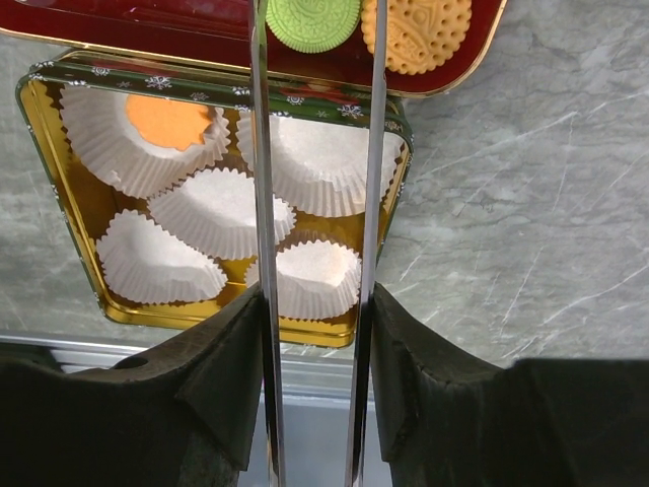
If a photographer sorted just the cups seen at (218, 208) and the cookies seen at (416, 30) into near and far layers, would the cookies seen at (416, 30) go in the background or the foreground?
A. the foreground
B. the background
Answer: A
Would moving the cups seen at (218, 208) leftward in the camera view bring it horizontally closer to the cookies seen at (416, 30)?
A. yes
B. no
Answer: B
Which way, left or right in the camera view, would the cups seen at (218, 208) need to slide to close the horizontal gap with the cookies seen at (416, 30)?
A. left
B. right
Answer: B
